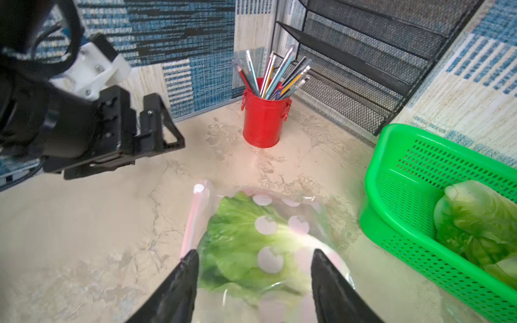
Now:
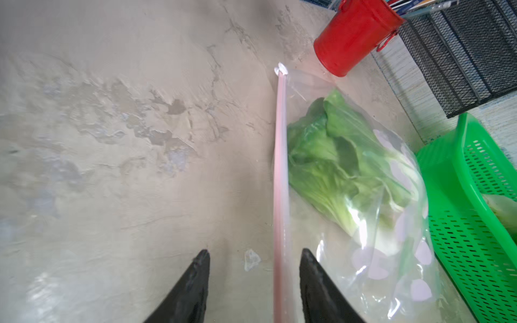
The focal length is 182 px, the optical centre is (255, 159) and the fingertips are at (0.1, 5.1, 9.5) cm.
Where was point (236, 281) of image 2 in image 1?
out of view
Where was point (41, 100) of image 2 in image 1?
[29, 308]
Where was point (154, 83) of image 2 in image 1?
[106, 249]
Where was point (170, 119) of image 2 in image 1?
[120, 273]
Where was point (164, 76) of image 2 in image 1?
[115, 239]
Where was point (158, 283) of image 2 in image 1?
out of view
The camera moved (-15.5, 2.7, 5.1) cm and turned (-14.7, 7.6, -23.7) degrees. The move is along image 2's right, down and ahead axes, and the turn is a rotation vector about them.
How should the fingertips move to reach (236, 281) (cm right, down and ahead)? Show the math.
Match in image 1: out of view, so can't triangulate
Depth by eye ≈ 15.5 cm
Right of the camera ≈ -1.6 cm
Down from the camera ≈ 9.7 cm
Offset = (right, down, depth) − fingertips = (-1.6, 9.7, 15.5) − (0.1, 5.1, 9.5) = (-1.7, 4.6, 6.0) cm
Is that point where the fingertips would close? no
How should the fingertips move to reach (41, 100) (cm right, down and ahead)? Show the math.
Match in image 1: (29, 308)
Lens distortion: small
With the camera's turn undone = (29, 308) rotated by (14.7, -7.6, 23.7) degrees = (-51, 155)
Parallax in x = -51 − 41 = -92 px
Pixels from centre = -51 − 255 = -306 px
Depth = (focal length × move right − pixels from centre × move ahead) ÷ parallax = (182 × (-15.5) − (-306) × 5.1) ÷ (-92) = (-2821 − (-1560.6)) ÷ (-92) = -1260.4 ÷ (-92) = 13.7 cm
Right of the camera ≈ -16.2 cm
Down from the camera ≈ -4.2 cm
Offset = (right, down, depth) − fingertips = (-16.2, -4.2, 13.7) − (0.1, 5.1, 9.5) = (-16.3, -9.3, 4.2) cm
Is that point where the fingertips would close? no
